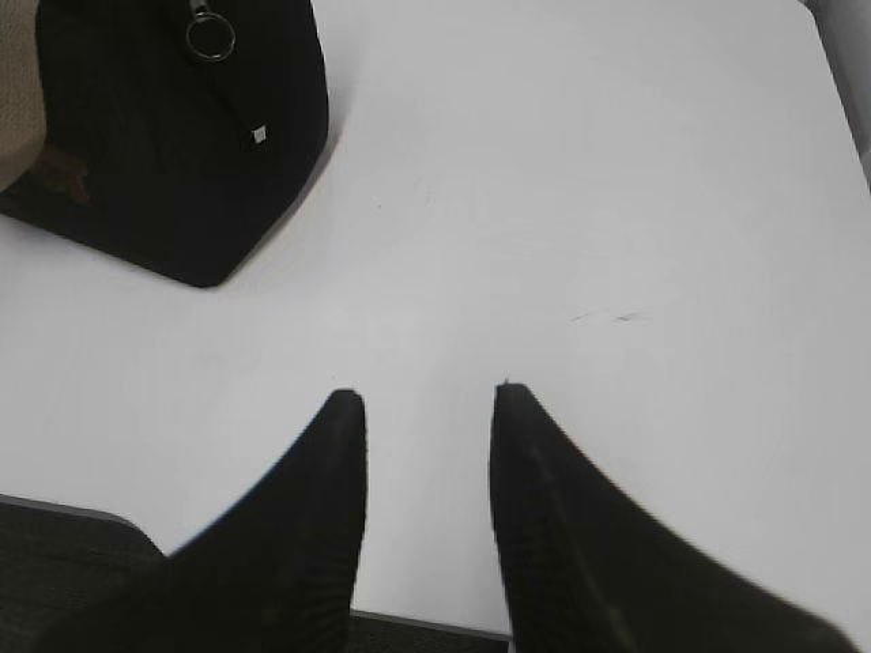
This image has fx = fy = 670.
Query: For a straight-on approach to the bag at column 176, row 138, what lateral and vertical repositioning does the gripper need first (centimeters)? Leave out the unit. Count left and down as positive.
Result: (+12.4, -0.9)
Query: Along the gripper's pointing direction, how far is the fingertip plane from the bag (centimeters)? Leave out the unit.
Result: 24.5
